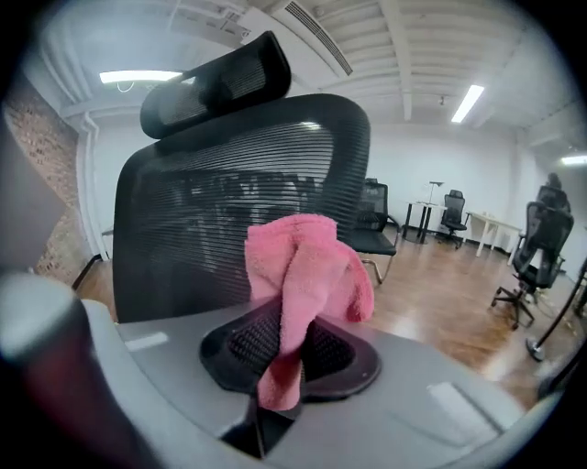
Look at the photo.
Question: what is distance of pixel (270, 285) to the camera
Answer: 10cm

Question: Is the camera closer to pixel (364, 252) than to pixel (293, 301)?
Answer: no

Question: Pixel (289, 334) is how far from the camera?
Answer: 8cm

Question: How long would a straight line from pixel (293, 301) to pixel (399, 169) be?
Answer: 368cm

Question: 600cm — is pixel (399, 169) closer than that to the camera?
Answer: yes

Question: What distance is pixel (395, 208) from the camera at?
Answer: 278cm

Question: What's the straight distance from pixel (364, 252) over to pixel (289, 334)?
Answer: 106cm

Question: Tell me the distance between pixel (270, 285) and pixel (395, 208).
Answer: 365cm

